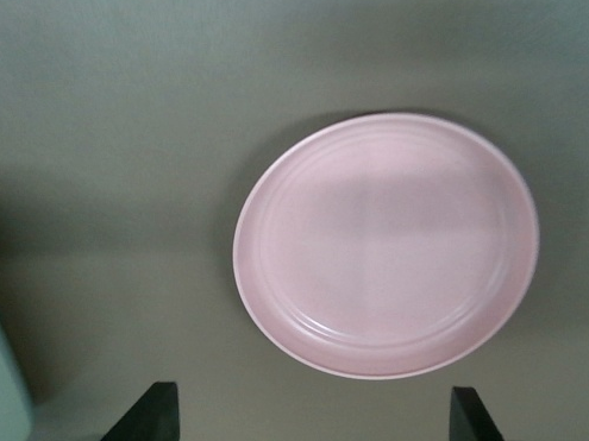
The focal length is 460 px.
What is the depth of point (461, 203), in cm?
30.7
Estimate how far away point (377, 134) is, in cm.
28.2
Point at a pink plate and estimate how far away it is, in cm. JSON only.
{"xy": [386, 238], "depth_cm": 31.6}
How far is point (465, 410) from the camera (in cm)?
13.2
